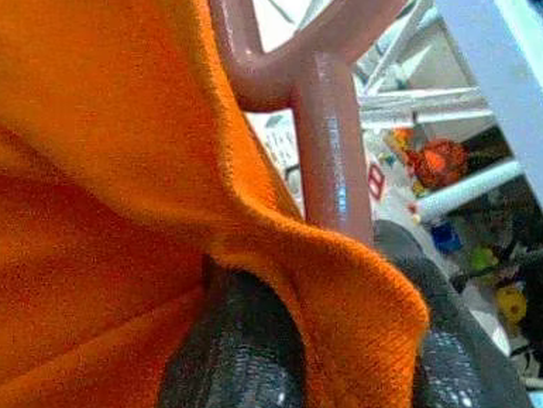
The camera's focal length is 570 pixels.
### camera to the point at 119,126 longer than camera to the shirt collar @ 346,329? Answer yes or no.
yes

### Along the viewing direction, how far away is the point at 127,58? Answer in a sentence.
The point at 127,58 sits 8.7 cm from the camera.

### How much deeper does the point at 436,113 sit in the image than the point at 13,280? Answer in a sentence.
From the viewpoint, the point at 436,113 is farther than the point at 13,280 by approximately 65.4 cm.

